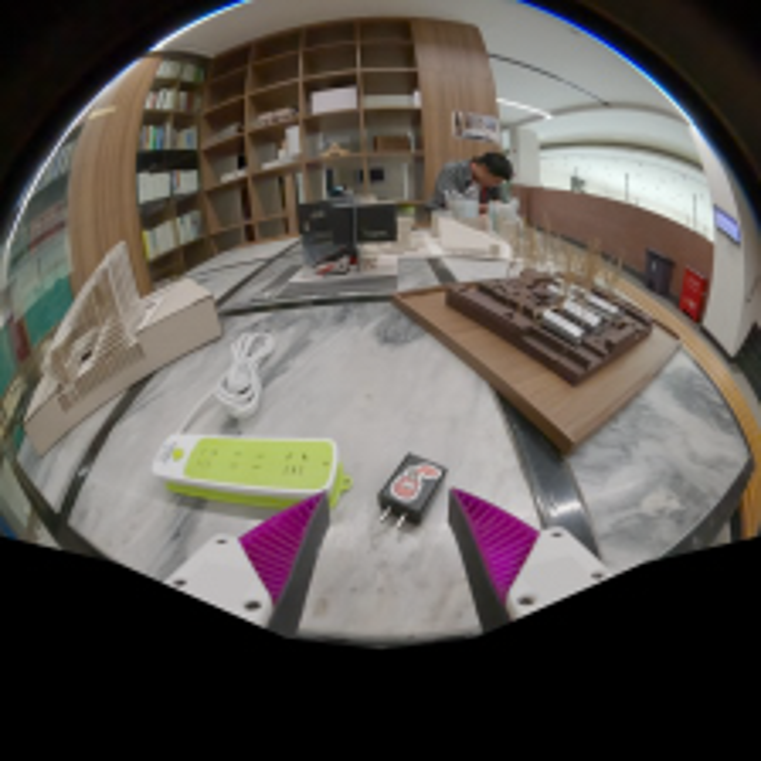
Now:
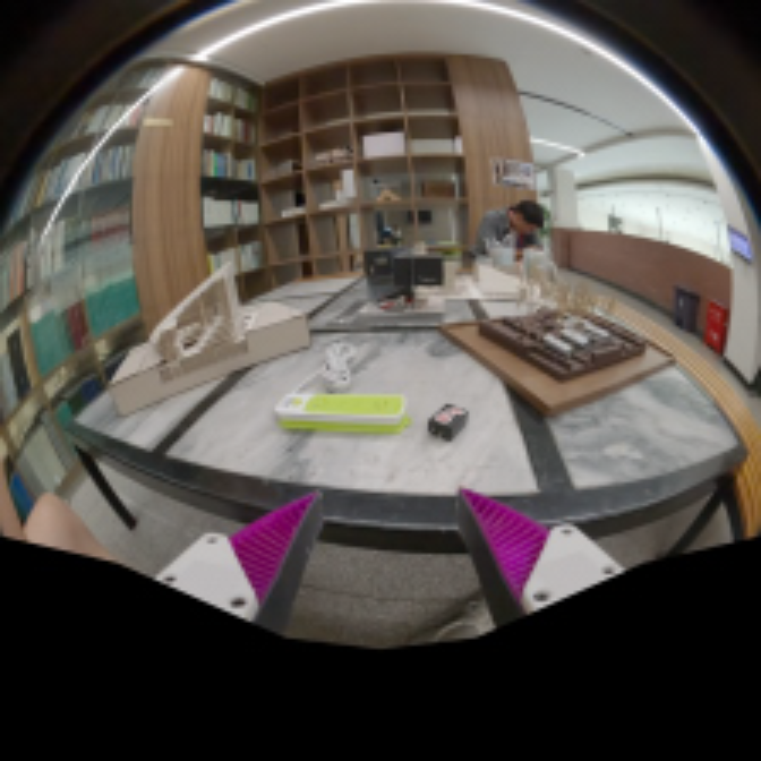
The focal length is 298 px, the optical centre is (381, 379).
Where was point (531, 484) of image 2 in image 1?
hidden
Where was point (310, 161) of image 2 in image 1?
[253, 122]
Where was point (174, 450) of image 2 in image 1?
[73, 515]
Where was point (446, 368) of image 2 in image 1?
[404, 366]
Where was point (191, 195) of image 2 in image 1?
[127, 172]
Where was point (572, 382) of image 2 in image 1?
[587, 385]
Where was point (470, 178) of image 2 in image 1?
[427, 131]
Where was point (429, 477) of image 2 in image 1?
[386, 604]
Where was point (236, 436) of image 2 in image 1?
[121, 501]
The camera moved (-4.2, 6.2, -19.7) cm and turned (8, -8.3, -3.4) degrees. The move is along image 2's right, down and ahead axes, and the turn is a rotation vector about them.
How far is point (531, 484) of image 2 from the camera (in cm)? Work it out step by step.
Same point in image 1: hidden, so can't triangulate
Depth by eye ≈ 29.9 cm
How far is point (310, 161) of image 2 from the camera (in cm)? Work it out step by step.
Same point in image 1: (253, 122)
Lens distortion: too large to triangulate
Depth by eye ≈ 248.9 cm
